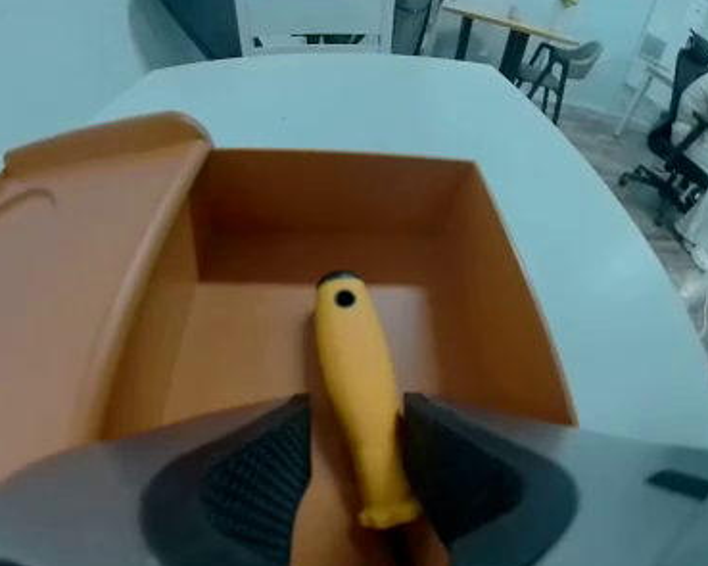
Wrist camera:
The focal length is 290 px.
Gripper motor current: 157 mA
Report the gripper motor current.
157 mA

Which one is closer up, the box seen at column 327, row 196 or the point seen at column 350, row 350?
The point seen at column 350, row 350

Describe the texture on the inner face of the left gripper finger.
It has a dark, ridged texture.

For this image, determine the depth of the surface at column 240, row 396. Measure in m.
0.113 meters

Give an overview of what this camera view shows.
A gripper with two dark fingers is positioned around a yellow, handle-shaped object in an open orange container. The container sits on a pale table, with its lid or flap at the left. Chairs and another table are visible in the background.

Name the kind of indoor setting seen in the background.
A room with tables and chairs, like an office

